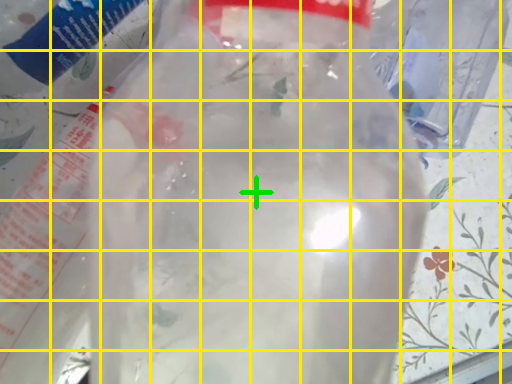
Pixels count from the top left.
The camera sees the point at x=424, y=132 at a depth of 169 millimeters.
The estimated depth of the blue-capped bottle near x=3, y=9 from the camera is 118 millimeters.
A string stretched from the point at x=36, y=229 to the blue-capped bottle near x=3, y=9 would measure 74 millimeters.
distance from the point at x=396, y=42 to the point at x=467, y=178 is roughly 107 millimeters
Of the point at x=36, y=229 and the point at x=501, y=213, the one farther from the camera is the point at x=501, y=213.
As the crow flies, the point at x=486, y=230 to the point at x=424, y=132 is 104 millimeters.
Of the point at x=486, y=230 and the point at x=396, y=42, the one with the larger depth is the point at x=486, y=230.
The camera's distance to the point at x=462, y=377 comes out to 237 millimeters.
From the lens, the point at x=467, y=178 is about 232 millimeters away.
